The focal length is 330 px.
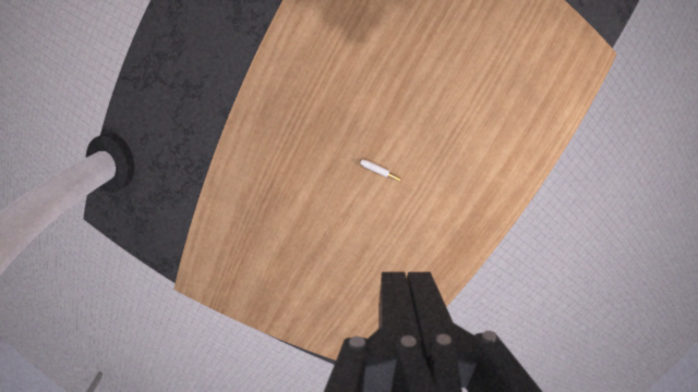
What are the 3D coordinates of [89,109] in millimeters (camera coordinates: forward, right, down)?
(1242, -1270, -425)

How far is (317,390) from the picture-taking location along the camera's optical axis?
77.05 inches

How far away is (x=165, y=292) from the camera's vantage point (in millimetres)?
1657

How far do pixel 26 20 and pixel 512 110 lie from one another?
7.481ft

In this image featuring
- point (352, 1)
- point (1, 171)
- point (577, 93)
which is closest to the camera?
point (352, 1)

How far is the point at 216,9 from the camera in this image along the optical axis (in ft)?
1.114

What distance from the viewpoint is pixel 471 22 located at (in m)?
0.340

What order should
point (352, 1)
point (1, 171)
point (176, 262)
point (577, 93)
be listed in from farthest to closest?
point (1, 171), point (176, 262), point (577, 93), point (352, 1)

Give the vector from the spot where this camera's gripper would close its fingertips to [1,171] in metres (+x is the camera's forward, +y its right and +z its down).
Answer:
(1.245, -2.416, -0.209)

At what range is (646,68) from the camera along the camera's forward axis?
1088 millimetres

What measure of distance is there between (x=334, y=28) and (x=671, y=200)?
2271 millimetres

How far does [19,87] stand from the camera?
3.835 feet

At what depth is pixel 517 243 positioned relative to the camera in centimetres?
147.4

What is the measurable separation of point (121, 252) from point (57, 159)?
26.26 inches

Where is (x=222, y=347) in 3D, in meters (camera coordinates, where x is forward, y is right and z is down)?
(1.813, -0.782, 0.938)

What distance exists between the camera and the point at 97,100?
122.7cm

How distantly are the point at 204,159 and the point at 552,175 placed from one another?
1.457 meters

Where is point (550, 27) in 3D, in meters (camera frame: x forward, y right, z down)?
(0.333, 0.258, -0.218)

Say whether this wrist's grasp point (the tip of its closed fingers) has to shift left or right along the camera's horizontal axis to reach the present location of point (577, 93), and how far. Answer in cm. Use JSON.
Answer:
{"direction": "right", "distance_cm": 29.0}

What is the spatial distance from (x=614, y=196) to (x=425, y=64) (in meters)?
1.658

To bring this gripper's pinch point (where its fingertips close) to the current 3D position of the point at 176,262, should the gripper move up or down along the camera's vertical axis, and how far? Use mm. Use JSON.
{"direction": "down", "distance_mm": 71}

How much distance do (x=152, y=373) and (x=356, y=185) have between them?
8.657 feet

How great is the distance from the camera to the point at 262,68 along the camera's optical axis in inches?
14.51

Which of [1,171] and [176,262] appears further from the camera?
[1,171]

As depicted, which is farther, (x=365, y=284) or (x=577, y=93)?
(x=365, y=284)

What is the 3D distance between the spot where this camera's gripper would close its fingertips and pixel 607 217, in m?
1.873

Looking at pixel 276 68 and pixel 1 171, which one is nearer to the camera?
pixel 276 68
